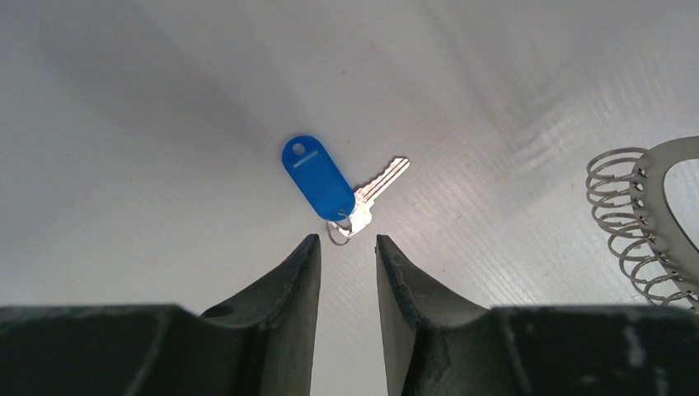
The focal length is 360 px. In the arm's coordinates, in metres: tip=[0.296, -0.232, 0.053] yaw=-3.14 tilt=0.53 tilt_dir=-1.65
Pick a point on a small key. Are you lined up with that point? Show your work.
Small key: pixel (368, 191)
Going straight down, the gripper lands at: (343, 205)
Error right in the picture ≈ 0.013 m
Error up in the picture ≈ 0.007 m
Picture right, in the arm's axes = (cos(yaw), sin(yaw)) = (cos(-3.14), sin(-3.14)) = (-1.000, -0.002)
Picture up, in the arm's axes = (-sin(yaw), cos(yaw)) = (0.002, -1.000)
Move = error right × picture right + error up × picture up = 0.013 × (-1.000, -0.002) + 0.007 × (0.002, -1.000) = (-0.013, -0.007) m
Target = tip + move = (0.296, -0.232) + (-0.013, -0.007) = (0.283, -0.239) m
Length of the move = √((-0.013)² + (-0.007)²) = 0.015 m
Lined up (within 0.02 m)? 0.015 < 0.02, so yes
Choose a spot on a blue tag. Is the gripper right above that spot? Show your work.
Blue tag: pixel (314, 172)
Going straight down, the gripper lands at: (343, 205)
Error right in the picture ≈ -0.015 m
Error up in the picture ≈ 0.018 m
Picture right, in the arm's axes = (cos(yaw), sin(yaw)) = (cos(-3.14), sin(-3.14)) = (-1.000, -0.002)
Picture up, in the arm's axes = (-sin(yaw), cos(yaw)) = (0.002, -1.000)
Move = error right × picture right + error up × picture up = -0.015 × (-1.000, -0.002) + 0.018 × (0.002, -1.000) = (0.015, -0.018) m
Target = tip + move = (0.296, -0.232) + (0.015, -0.018) = (0.311, -0.250) m
Length of the move = √(0.015² + (-0.018)²) = 0.023 m
Lined up (within 0.02 m)? 0.023 ≥ 0.02, so no
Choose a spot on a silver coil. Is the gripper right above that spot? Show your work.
Silver coil: pixel (607, 185)
Going straight down, the gripper lands at: (343, 205)
Error right in the picture ≈ 0.147 m
Error up in the picture ≈ 0.008 m
Picture right, in the arm's axes = (cos(yaw), sin(yaw)) = (cos(-3.14), sin(-3.14)) = (-1.000, -0.002)
Picture up, in the arm's axes = (-sin(yaw), cos(yaw)) = (0.002, -1.000)
Move = error right × picture right + error up × picture up = 0.147 × (-1.000, -0.002) + 0.008 × (0.002, -1.000) = (-0.147, -0.008) m
Target = tip + move = (0.296, -0.232) + (-0.147, -0.008) = (0.149, -0.240) m
Length of the move = √((-0.147)² + (-0.008)²) = 0.147 m
Lined up (within 0.02 m)? 0.147 ≥ 0.02, so no
